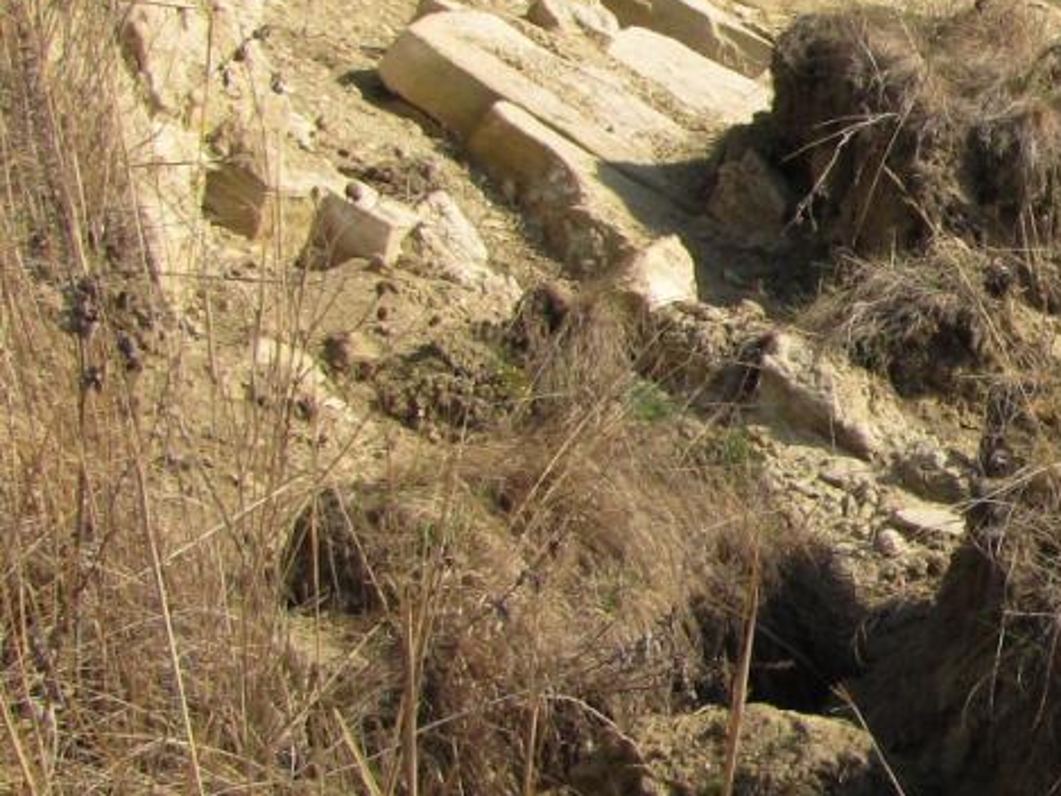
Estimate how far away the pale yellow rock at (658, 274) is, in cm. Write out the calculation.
Endpoints: (607, 278), (697, 278)
Real size: about 26.3 cm
Size in the image = 697 - 607 = 90 px
Focal length: about 2080 px
Depth = focal length * real size / size in the image = 2080 * 26.3 / 90 = 607.8 cm
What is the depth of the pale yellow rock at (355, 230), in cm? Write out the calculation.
Endpoints: (310, 225), (416, 225)
Real size: about 30.6 cm
Size in the image = 416 - 310 = 106 px
Depth = focal length * real size / size in the image = 2080 * 30.6 / 106 = 600.5 cm
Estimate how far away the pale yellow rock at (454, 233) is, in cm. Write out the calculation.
Endpoints: (417, 203), (481, 286)
Real size: about 31.0 cm
Size in the image = sqrt((481 - 417)^2 + (286 - 203)^2) = 105 px
Depth = focal length * real size / size in the image = 2080 * 31.0 / 105 = 614.1 cm
